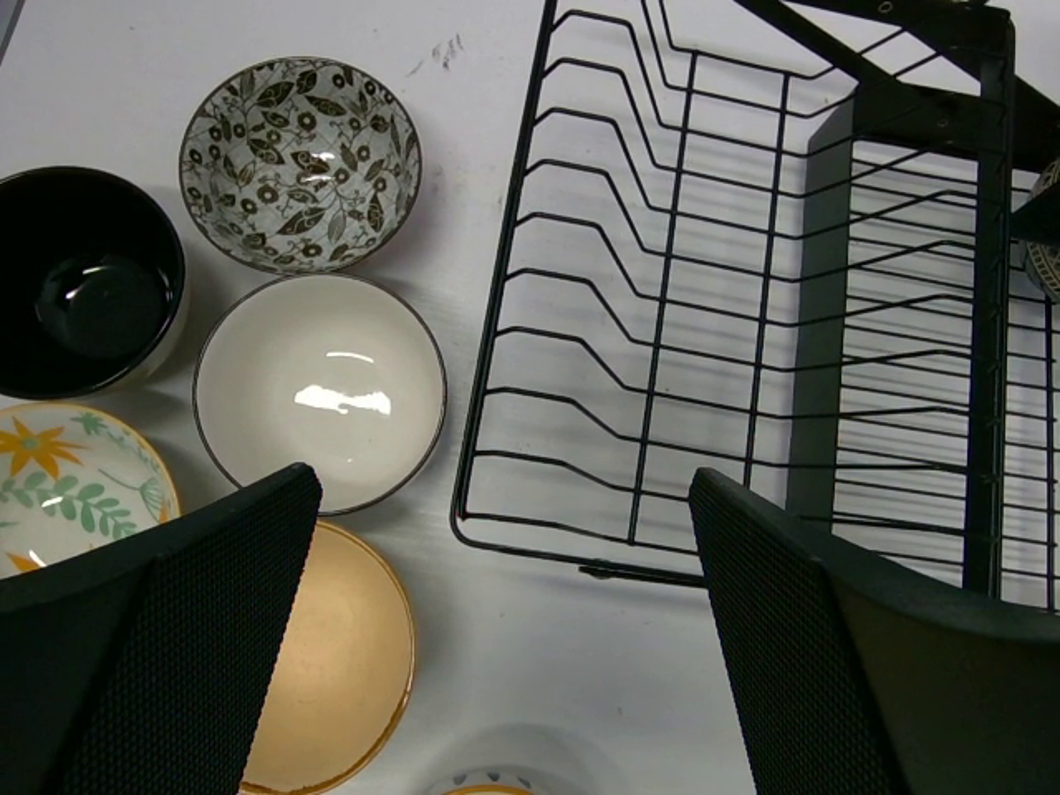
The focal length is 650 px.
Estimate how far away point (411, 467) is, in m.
0.310
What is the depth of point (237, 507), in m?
0.112
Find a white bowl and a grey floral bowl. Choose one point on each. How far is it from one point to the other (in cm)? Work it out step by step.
White bowl: at (322, 373), depth ≈ 34.2 cm
Grey floral bowl: at (300, 156), depth ≈ 36.7 cm
Offset in the image plane ≈ 12.6 cm
Depth offset = 36.7 - 34.2 = 2.5 cm
Straight-line distance = √(offset in the image plane² + depth offset²) = √(12.6² + 2.5²) = 12.8 cm
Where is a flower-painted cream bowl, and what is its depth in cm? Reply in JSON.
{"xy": [86, 484], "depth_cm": 32.9}
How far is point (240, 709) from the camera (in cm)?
11.2
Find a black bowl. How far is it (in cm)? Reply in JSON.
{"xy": [93, 305], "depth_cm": 34.1}
